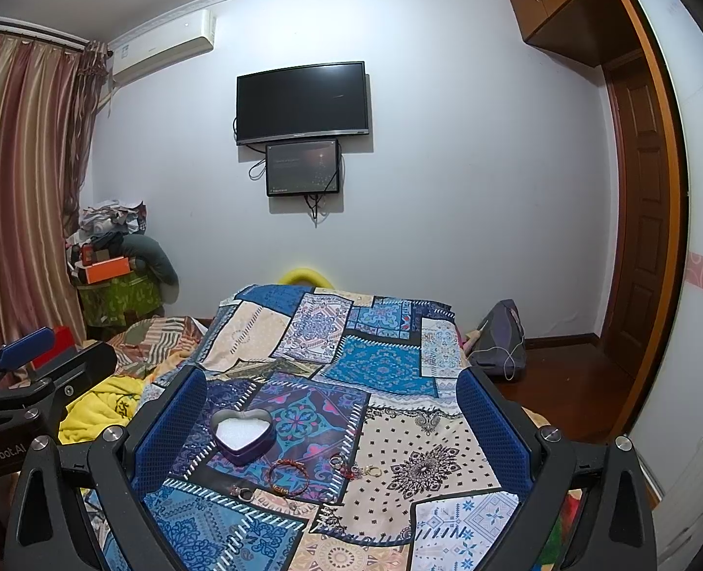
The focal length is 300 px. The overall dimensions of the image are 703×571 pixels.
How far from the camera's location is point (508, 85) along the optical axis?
1.32m

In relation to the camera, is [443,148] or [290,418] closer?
[290,418]

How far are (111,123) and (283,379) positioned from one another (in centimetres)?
233.3

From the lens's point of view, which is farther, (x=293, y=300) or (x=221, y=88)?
(x=221, y=88)

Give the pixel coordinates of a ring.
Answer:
(370,472)

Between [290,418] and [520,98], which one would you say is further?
[520,98]

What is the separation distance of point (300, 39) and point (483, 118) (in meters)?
1.15

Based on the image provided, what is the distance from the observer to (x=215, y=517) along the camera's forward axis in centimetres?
25.3

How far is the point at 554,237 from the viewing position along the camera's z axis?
1.55 m

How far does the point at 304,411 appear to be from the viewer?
1.523 feet

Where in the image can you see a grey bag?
(502,339)

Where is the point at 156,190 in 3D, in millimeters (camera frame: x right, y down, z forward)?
(-1259, -624, 1594)

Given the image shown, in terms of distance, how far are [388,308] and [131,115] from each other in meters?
2.15

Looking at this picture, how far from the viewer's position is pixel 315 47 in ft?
4.35

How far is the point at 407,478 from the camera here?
345 mm

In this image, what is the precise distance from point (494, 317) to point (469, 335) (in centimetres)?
18.2

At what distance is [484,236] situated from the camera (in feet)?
5.21

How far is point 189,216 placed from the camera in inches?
64.43

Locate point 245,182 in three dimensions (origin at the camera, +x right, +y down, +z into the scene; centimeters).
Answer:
(-59.5, -59.0, 157.3)
